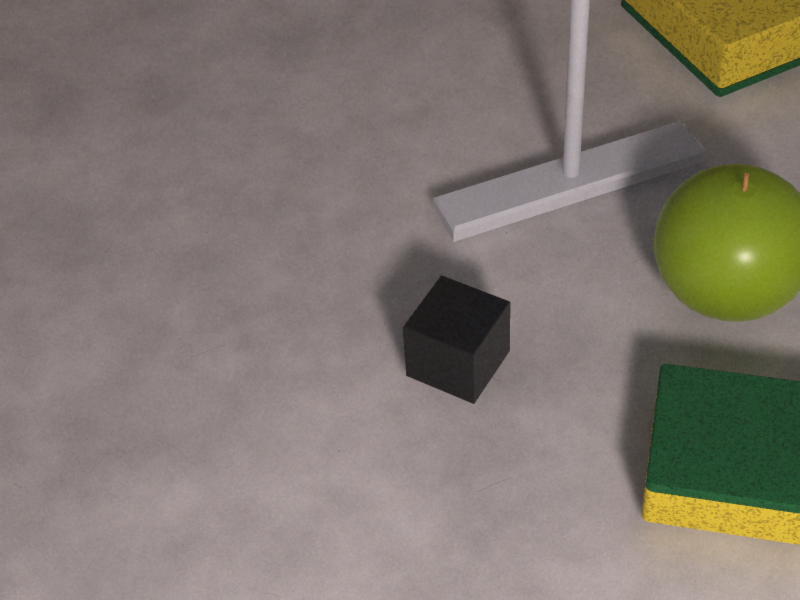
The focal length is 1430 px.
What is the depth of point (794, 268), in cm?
71.3
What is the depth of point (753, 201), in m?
0.711
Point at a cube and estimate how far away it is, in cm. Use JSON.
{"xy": [457, 338], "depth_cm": 70.8}
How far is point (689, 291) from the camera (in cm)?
72.7
